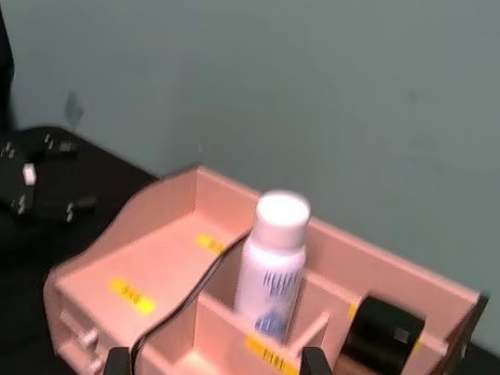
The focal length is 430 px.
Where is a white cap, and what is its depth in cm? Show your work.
Location: (283, 212)
Opposite edges: (256, 214), (305, 225)
Size in the image = √((305 − 256)² + (225 − 214)²) = 50 px
True size ≈ 3.2 cm
Distance from the camera = focal length × true size ÷ size in the image = 430 × 3.2 ÷ 50 = 27.5 cm
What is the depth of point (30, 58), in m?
0.869
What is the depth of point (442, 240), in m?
0.443
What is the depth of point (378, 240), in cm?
49.3
